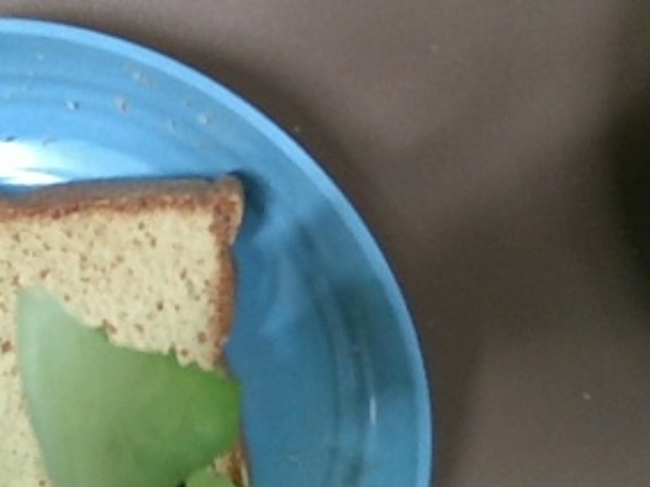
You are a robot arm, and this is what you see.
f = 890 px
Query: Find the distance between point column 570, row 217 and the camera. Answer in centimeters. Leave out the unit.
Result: 22.4
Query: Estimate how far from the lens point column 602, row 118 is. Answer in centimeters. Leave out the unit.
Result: 21.8
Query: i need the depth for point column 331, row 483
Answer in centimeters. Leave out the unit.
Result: 23.0
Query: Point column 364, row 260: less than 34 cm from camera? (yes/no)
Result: Yes
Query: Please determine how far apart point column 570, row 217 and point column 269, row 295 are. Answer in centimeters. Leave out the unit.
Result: 7.5
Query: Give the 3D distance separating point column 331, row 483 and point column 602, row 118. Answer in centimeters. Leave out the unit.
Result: 11.0
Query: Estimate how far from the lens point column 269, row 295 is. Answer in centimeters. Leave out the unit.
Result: 22.1
